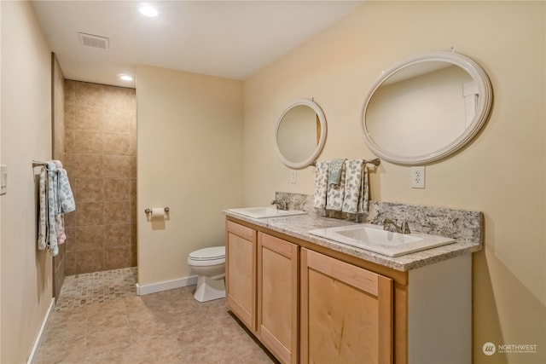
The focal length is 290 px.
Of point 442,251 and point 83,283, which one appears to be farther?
point 83,283

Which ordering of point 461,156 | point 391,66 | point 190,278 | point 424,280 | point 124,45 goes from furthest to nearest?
point 190,278, point 124,45, point 391,66, point 461,156, point 424,280

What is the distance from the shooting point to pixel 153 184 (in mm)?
2979

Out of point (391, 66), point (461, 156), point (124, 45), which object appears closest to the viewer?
point (461, 156)

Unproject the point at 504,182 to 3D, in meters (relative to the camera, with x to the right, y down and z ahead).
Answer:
(1.02, 0.00, 1.26)

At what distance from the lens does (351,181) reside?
73.7 inches

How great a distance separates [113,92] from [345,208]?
3.31 meters

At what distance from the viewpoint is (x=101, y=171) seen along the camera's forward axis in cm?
354

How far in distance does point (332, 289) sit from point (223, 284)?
5.85ft

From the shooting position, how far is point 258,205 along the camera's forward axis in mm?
3172

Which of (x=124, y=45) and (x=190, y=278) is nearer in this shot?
(x=124, y=45)

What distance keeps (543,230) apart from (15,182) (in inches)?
99.0

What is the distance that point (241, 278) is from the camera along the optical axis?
7.28 ft

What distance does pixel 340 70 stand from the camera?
2074 millimetres

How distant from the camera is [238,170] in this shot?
348 centimetres

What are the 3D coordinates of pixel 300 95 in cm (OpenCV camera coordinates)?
(24, -76, 250)

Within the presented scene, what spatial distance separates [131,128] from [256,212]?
2.23m

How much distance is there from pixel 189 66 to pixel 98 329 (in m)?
2.53

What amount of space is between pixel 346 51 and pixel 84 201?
3.37 metres

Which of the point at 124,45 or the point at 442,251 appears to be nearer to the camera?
the point at 442,251

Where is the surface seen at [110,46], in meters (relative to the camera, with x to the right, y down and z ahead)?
(-1.42, -1.19, 2.50)

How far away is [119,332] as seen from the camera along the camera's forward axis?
222 cm

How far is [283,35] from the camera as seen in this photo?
2.31 meters
